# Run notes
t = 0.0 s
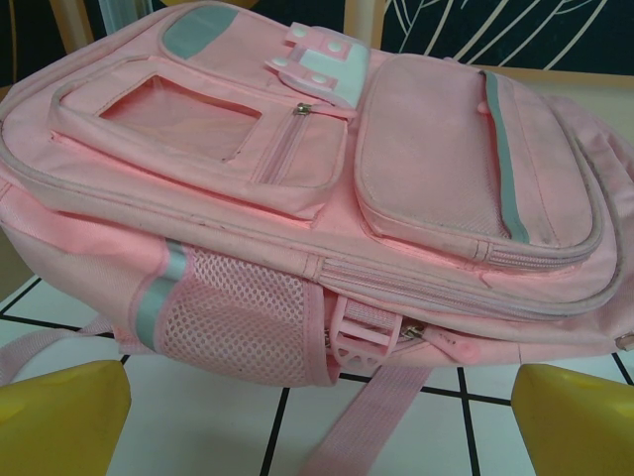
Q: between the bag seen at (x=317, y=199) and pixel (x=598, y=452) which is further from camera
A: The bag seen at (x=317, y=199).
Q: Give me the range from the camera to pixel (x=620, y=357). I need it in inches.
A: About 9.6 inches.
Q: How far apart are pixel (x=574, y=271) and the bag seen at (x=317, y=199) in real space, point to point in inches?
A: About 5.7 inches.
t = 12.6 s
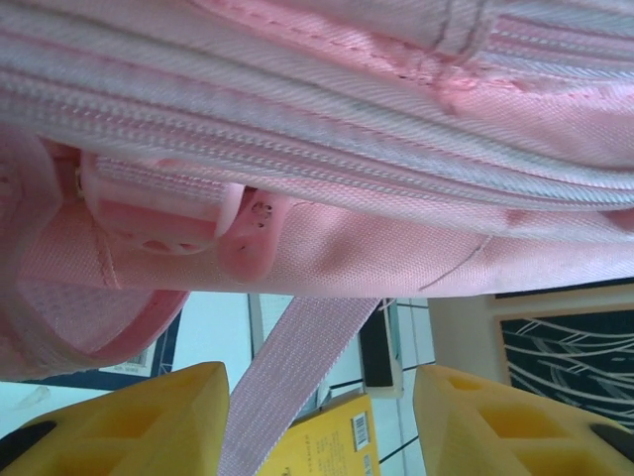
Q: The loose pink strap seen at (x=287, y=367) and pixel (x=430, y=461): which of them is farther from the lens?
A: The loose pink strap seen at (x=287, y=367).
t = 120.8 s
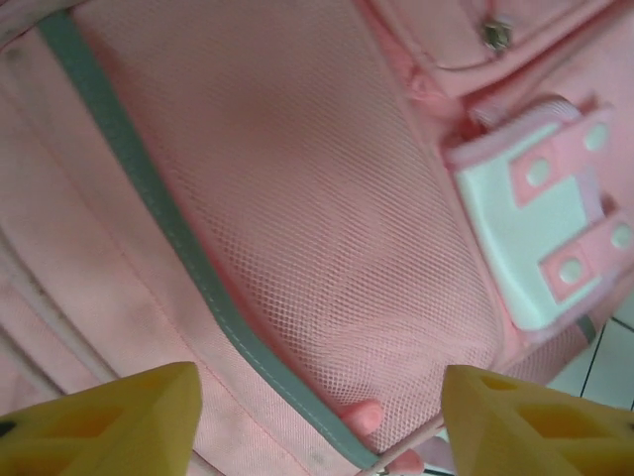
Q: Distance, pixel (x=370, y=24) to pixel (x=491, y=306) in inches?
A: About 5.2 inches.
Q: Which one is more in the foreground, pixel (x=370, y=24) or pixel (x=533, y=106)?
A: Pixel (x=370, y=24).
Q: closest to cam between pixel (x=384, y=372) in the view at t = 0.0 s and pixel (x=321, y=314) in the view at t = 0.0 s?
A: Pixel (x=321, y=314) in the view at t = 0.0 s.
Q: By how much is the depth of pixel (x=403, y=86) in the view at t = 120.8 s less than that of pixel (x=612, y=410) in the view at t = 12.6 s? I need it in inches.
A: 19.4 inches.
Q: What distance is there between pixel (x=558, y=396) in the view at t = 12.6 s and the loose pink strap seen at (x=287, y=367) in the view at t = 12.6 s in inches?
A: About 29.1 inches.
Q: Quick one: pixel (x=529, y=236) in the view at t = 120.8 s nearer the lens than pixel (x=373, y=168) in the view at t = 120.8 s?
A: No.
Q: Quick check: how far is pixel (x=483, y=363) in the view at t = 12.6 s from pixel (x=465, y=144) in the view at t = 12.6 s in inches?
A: About 31.2 inches.
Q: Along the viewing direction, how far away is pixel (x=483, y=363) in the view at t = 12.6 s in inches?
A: About 29.9 inches.
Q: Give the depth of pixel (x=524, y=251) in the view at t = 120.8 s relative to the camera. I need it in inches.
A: About 7.3 inches.
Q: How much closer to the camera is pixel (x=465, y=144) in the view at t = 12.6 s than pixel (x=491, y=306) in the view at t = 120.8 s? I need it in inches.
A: 4.4 inches.
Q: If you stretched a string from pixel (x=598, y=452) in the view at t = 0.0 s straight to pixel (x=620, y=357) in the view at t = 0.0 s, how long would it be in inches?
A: About 9.1 inches.
